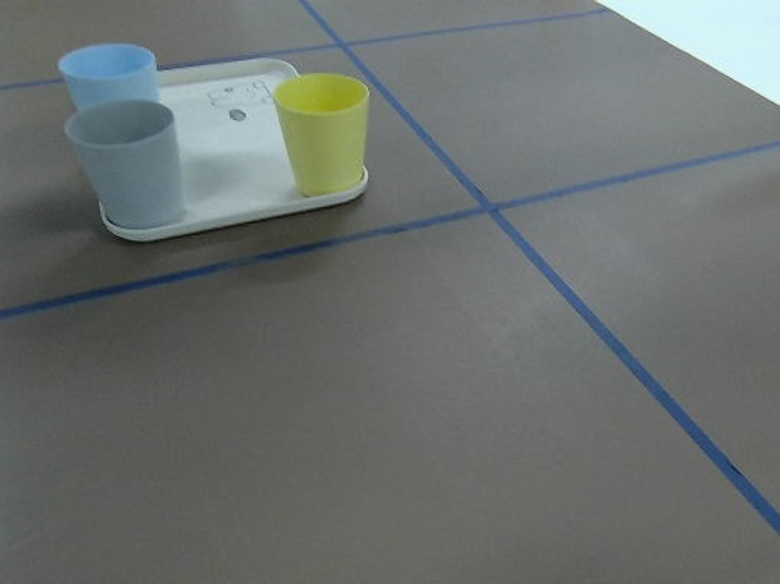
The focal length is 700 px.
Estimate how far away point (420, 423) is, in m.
0.431
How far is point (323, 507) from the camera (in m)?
0.385
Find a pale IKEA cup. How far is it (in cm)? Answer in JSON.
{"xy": [320, 148], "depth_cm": 56.0}
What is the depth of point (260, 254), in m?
0.549
